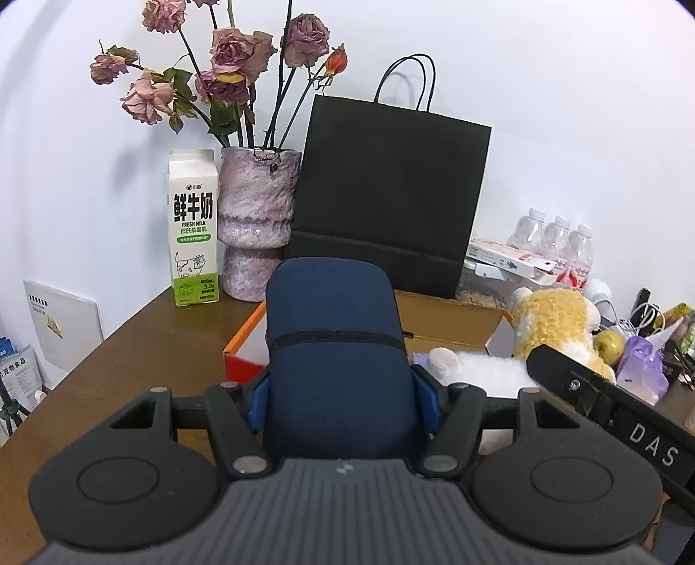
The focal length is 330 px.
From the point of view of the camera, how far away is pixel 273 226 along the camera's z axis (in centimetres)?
46.2

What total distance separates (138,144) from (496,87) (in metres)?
0.701

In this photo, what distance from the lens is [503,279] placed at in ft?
1.492

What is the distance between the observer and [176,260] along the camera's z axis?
1.405 ft

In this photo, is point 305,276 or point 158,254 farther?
point 158,254

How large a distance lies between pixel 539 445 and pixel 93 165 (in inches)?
33.72

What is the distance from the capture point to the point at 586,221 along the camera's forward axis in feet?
1.679

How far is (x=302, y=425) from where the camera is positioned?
109mm

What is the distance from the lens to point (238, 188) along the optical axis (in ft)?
1.398

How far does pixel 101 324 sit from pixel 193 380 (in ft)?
2.099

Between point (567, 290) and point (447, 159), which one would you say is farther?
point (447, 159)

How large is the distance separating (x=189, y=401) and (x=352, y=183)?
1.277 ft

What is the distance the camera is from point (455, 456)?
2.42 inches

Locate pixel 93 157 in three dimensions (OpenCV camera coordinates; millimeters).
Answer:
(-583, -308, 533)

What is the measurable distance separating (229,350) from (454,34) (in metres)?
0.595

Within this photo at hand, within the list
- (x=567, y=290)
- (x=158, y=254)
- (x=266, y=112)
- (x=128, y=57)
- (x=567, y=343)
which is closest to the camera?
(x=567, y=343)

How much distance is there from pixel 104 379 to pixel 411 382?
34.3 centimetres

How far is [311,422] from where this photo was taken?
4.29 inches

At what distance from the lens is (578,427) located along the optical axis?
0.209 ft

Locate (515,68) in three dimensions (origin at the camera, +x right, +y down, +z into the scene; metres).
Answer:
(0.305, -0.398, 0.421)

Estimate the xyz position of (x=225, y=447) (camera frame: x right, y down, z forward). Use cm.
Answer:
(-2.7, 3.6, 6.5)

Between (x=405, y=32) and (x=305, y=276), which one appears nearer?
(x=305, y=276)

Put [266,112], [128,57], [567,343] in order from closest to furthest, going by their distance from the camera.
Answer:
1. [567,343]
2. [128,57]
3. [266,112]
